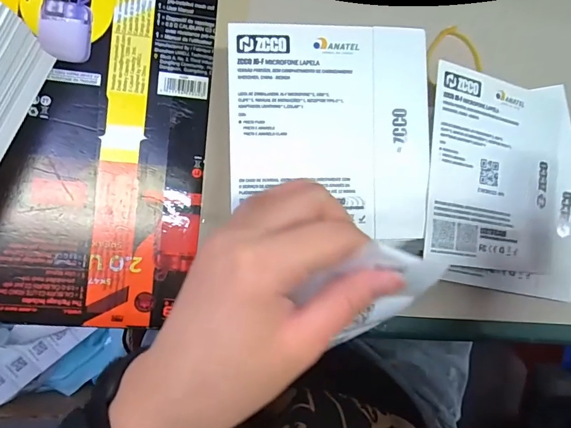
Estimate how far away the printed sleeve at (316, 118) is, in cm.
22.7
